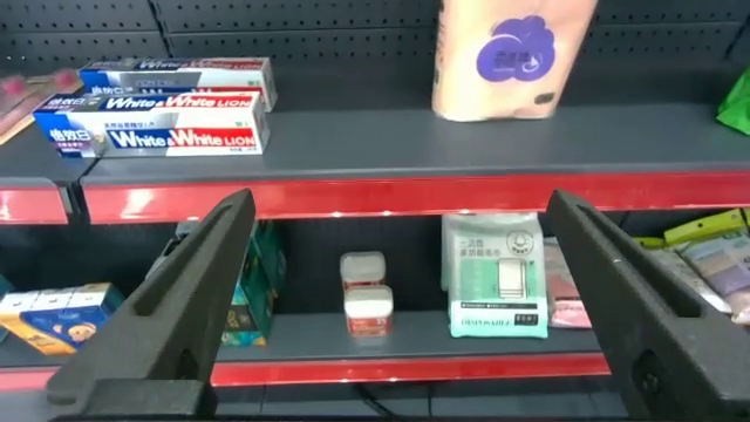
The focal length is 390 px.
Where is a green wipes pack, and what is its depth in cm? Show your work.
Pixel: (493, 253)
Edge pixels: (443, 275), (544, 275)
Span in pixels = 544 − 443 = 101 px
Actual span ≈ 18.3 cm
Depth = focal length × actual span / span in pixels = 390 × 18.3 / 101 = 70.7 cm
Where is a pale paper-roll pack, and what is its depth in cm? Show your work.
Pixel: (509, 40)
Edge pixels: (436, 60), (573, 60)
Span in pixels = 573 − 436 = 137 px
Actual span ≈ 15.1 cm
Depth = focal length × actual span / span in pixels = 390 × 15.1 / 137 = 43.0 cm
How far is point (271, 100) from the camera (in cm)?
50.5
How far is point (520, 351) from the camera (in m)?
0.679
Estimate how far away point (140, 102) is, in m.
0.414
